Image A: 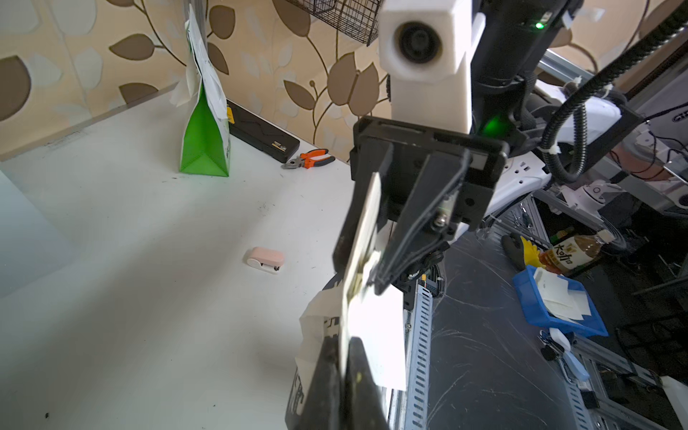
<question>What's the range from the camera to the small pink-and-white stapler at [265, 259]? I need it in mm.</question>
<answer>451 millimetres</answer>
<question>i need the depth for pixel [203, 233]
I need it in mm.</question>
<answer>453 millimetres</answer>
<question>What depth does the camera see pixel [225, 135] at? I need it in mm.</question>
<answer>496 millimetres</answer>
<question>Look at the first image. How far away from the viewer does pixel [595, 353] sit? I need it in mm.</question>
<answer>580 millimetres</answer>
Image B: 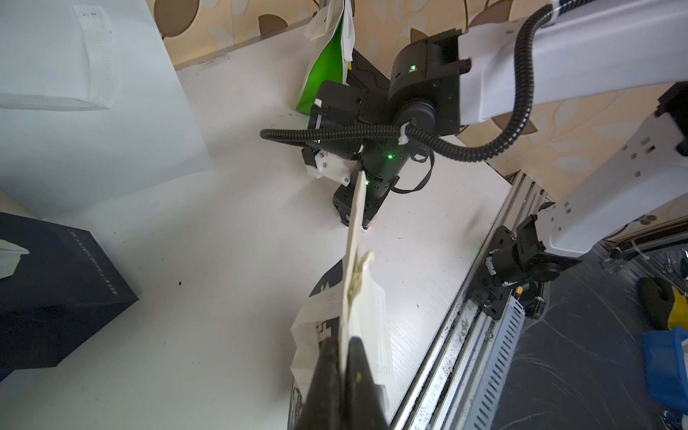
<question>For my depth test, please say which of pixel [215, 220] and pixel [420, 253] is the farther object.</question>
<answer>pixel [420, 253]</answer>
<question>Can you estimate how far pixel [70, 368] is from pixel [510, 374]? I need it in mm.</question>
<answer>616 millimetres</answer>
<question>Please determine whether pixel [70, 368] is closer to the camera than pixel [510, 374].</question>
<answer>yes</answer>
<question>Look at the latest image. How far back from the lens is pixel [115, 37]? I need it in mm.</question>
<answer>275 millimetres</answer>
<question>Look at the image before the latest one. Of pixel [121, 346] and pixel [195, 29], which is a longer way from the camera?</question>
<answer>pixel [195, 29]</answer>
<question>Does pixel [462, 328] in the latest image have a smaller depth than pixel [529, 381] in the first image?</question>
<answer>yes</answer>
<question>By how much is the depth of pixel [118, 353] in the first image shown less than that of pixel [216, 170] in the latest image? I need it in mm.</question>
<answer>107 millimetres</answer>
